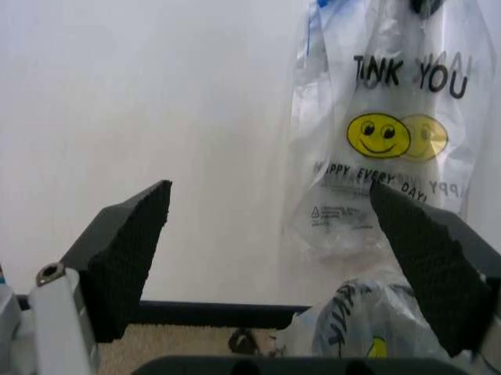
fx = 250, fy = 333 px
1. The yellow smiley at [376, 134], length end to end? Answer in a sentence.
Measured along its longest side, the yellow smiley at [376, 134] is about 4.0 in.
